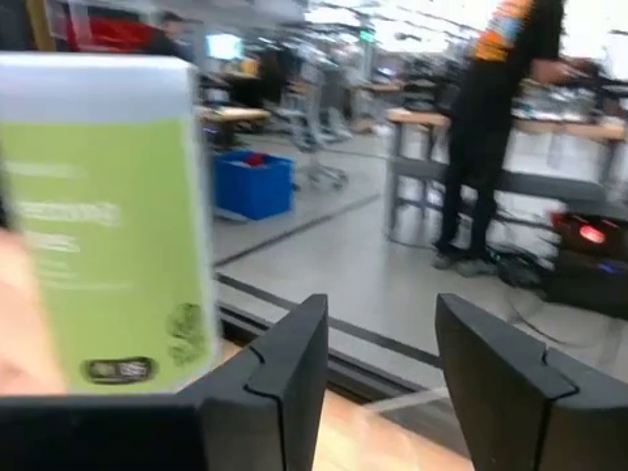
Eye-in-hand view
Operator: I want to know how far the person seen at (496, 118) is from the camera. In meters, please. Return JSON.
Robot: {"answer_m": 1.89}
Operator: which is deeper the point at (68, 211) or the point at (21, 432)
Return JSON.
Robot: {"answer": "point at (68, 211)"}
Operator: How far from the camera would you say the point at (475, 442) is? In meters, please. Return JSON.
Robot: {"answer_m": 0.08}
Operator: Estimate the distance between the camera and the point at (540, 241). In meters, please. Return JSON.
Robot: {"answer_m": 2.36}
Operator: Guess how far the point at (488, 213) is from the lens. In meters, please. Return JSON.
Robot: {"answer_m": 2.12}
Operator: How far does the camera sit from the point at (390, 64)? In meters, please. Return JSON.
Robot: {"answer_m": 5.37}
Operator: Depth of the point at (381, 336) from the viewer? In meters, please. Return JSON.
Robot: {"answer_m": 1.75}
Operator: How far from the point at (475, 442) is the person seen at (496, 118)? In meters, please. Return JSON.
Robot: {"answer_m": 2.07}
